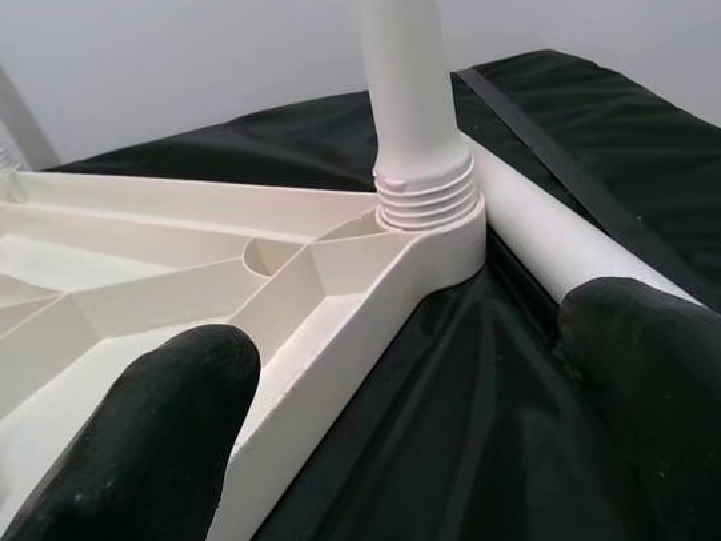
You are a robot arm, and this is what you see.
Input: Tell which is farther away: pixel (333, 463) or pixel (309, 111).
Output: Pixel (309, 111).
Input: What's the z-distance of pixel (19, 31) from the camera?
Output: 51.9 centimetres.
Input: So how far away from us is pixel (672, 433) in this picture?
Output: 7.2 centimetres.
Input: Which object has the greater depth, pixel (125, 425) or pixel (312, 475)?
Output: Pixel (312, 475).
